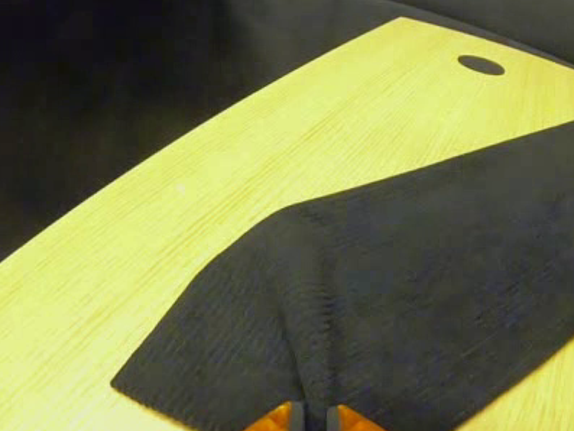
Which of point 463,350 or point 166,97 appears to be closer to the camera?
point 463,350

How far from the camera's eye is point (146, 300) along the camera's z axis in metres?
0.160

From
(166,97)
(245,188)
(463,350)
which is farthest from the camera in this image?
(166,97)

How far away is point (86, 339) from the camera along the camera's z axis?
14.4 centimetres

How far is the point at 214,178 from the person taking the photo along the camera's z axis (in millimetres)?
219

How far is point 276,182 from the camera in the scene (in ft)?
0.721

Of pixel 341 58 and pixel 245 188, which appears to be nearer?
pixel 245 188

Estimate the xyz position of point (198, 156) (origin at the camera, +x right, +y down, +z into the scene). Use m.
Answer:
(-0.046, -0.034, 0.232)

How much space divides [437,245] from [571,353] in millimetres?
79

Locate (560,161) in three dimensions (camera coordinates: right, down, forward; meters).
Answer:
(0.174, -0.040, 0.254)

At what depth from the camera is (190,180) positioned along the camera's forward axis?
0.711 feet

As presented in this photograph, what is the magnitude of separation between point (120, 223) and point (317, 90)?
18.3 cm

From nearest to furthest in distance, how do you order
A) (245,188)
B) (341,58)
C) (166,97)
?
(245,188) < (341,58) < (166,97)

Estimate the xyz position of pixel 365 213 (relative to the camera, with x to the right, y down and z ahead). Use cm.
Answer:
(3.5, -0.1, 20.3)

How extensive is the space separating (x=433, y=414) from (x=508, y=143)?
20.7 centimetres

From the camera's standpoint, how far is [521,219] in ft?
0.675

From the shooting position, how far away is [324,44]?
0.779m

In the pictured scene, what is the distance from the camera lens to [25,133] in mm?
489

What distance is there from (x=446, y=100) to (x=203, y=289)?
25.7 cm

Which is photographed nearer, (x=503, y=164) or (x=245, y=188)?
(x=245, y=188)

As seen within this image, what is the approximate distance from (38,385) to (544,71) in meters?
0.551

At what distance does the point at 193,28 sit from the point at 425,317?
736 millimetres

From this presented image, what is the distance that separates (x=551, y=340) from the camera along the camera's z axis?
151 mm
